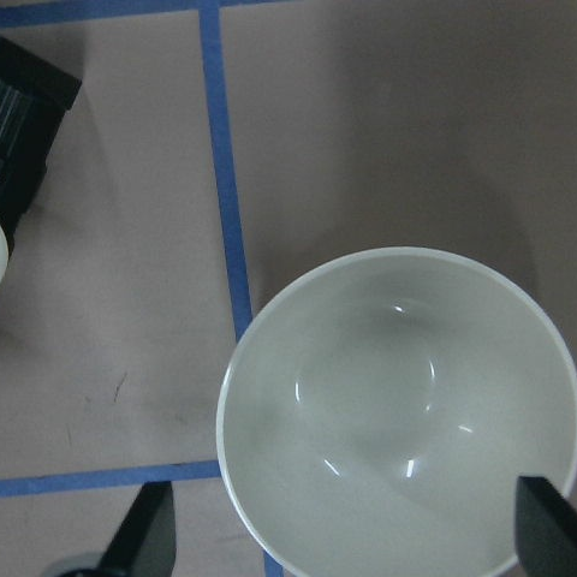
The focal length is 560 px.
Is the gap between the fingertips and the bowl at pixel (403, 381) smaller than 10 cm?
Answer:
no
